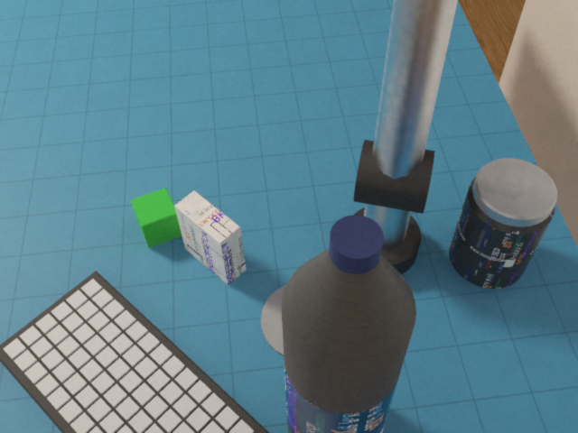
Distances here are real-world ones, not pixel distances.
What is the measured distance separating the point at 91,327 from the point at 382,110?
0.366 meters

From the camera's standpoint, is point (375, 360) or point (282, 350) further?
point (282, 350)

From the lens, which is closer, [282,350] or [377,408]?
[377,408]

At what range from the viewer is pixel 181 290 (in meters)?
0.692

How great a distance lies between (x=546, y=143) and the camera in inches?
49.93

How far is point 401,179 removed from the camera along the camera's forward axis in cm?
58.8

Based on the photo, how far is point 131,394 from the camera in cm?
60.6

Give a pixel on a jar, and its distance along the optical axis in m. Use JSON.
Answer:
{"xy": [502, 222], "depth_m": 0.596}

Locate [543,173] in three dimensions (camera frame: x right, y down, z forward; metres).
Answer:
(0.248, -0.042, 0.617)

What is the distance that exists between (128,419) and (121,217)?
25.4 cm

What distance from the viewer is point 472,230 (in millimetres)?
630

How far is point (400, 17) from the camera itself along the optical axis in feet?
1.574

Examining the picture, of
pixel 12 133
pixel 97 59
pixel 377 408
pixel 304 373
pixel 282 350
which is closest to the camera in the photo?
pixel 304 373

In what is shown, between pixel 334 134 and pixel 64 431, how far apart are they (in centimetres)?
47.6

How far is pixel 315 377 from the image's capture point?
1.352 ft

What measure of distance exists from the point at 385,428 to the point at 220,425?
0.507ft

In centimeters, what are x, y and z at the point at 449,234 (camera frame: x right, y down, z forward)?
(18.5, 2.1, 73.1)

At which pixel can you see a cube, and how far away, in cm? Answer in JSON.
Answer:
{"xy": [156, 216], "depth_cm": 70.0}

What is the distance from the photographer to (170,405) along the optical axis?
599mm
